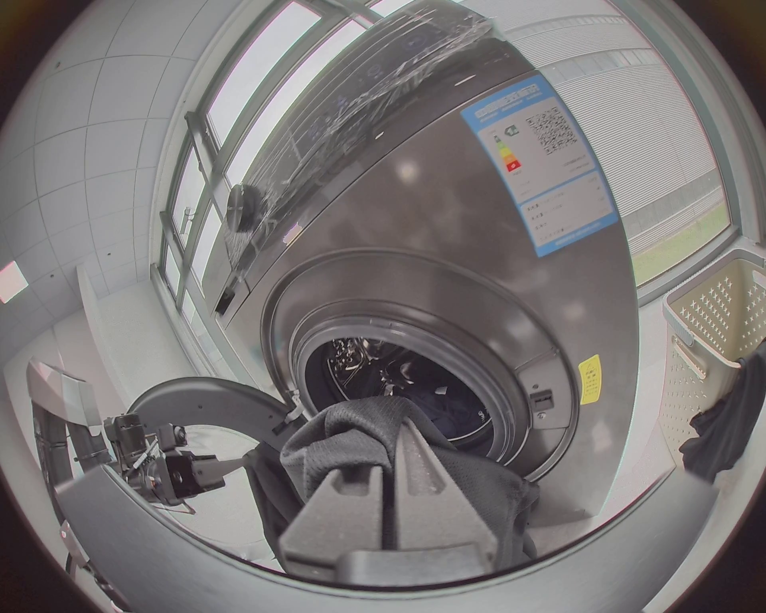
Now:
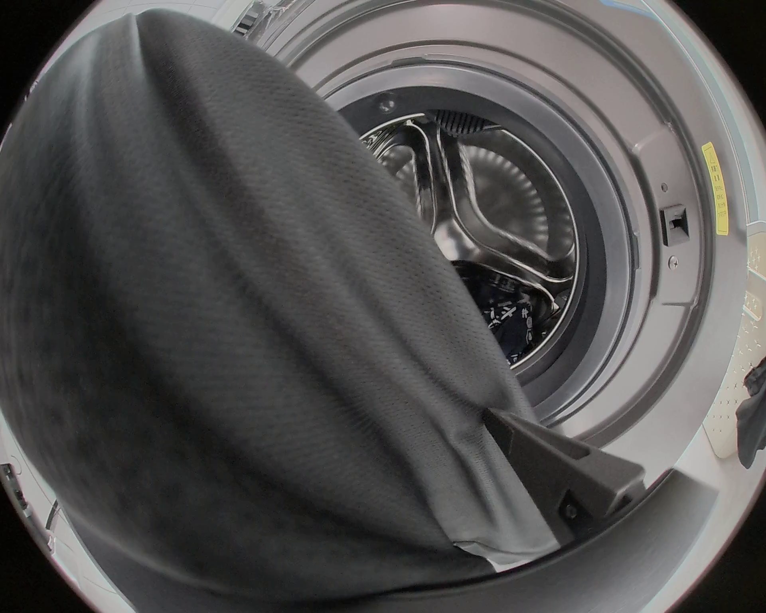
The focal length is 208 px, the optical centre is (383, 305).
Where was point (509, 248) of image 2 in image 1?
hidden
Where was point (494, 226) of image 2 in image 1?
hidden
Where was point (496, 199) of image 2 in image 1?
hidden
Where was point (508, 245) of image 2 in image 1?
hidden
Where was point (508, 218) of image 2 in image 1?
hidden
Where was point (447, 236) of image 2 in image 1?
hidden
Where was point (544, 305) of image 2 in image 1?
hidden
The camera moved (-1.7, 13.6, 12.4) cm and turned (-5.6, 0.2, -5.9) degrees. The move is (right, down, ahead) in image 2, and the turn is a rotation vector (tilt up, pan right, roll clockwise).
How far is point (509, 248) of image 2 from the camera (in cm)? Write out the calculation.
Match in image 1: hidden, so can't triangulate
Depth ≈ 34.0 cm
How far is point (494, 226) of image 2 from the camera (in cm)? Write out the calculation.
Match in image 1: hidden, so can't triangulate
Depth ≈ 33.4 cm
